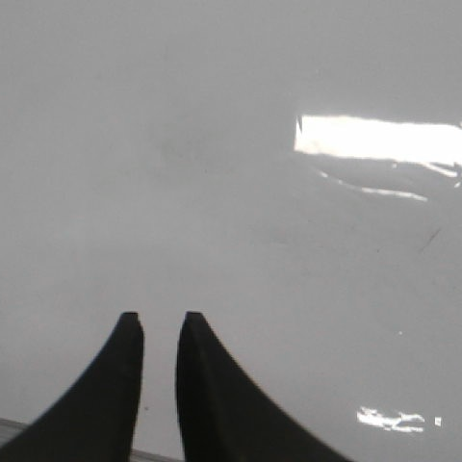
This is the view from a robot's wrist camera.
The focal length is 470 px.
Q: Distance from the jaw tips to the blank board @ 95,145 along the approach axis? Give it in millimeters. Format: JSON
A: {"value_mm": 159}
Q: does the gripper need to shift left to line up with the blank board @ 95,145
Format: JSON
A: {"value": true}
